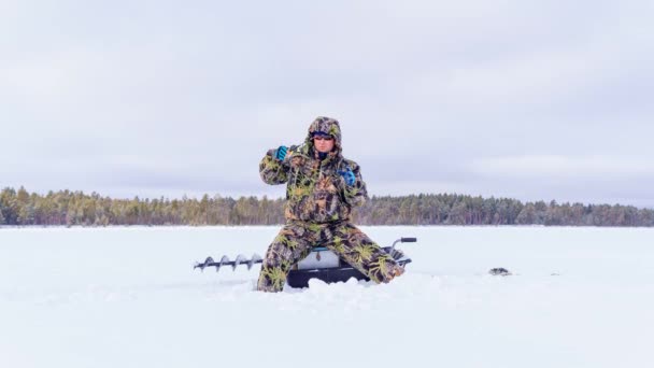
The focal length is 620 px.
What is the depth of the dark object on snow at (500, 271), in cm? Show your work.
Endpoints: (488, 272), (512, 273)
True span ≈ 28.9 cm
Apparent span = sqrt((512 - 488)^2 + (273 - 272)^2) = 24 px
Distance from the camera = focal length * true span / apparent span = 620 * 28.9 / 24 = 746.6 cm
